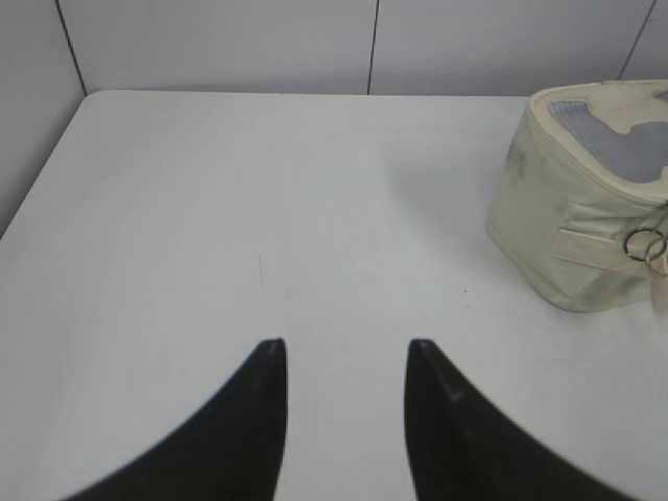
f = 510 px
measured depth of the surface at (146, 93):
25 in
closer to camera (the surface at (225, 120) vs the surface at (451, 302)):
The surface at (451, 302)
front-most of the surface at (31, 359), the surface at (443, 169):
The surface at (31, 359)
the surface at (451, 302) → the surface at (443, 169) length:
7 in
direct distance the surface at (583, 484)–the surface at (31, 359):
15 in
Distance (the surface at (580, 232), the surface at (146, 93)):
20 in
